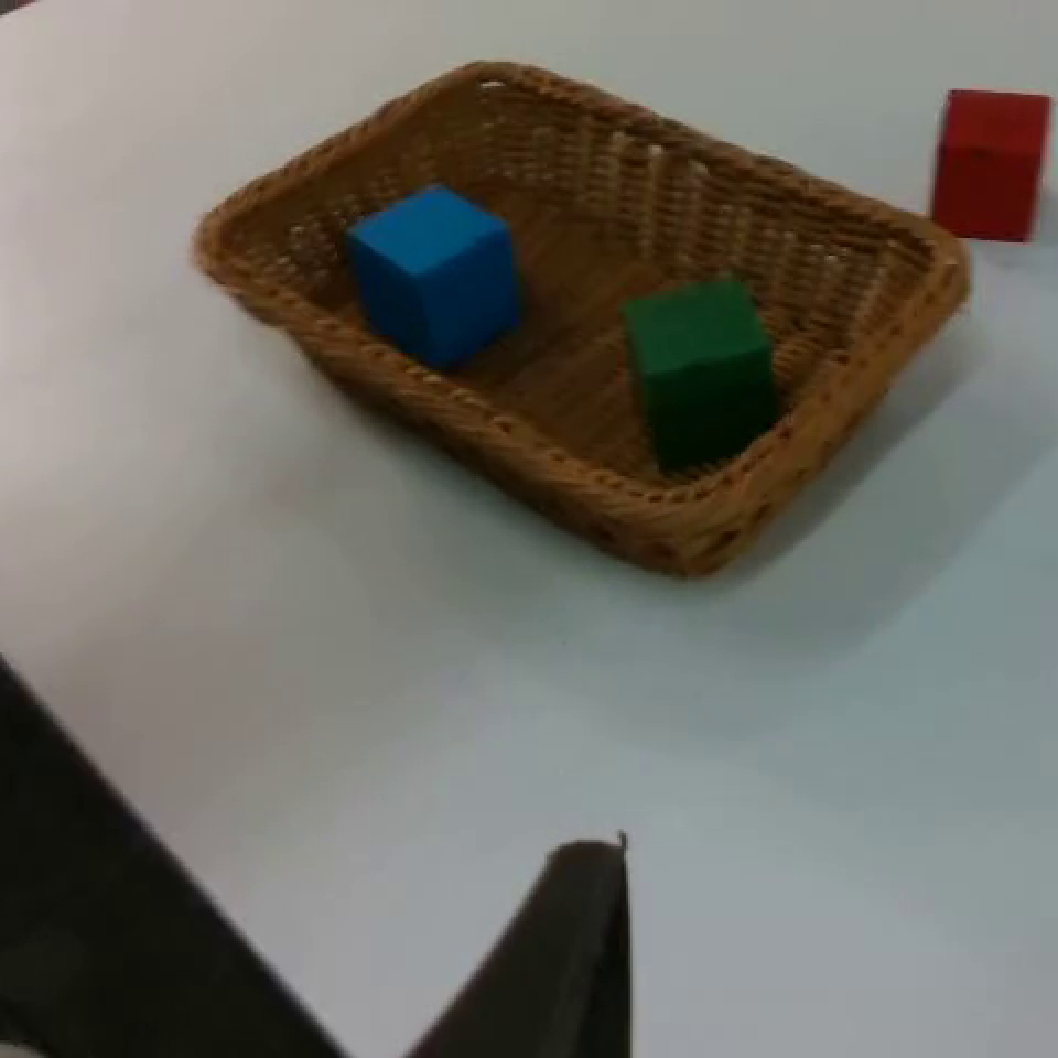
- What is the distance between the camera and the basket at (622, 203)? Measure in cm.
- 62.9 cm
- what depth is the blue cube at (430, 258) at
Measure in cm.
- 55.3 cm
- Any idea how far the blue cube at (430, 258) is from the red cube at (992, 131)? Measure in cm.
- 26.2 cm
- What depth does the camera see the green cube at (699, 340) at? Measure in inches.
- 20.0 in
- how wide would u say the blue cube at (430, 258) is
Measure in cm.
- 7.4 cm
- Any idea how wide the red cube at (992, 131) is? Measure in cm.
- 4.6 cm
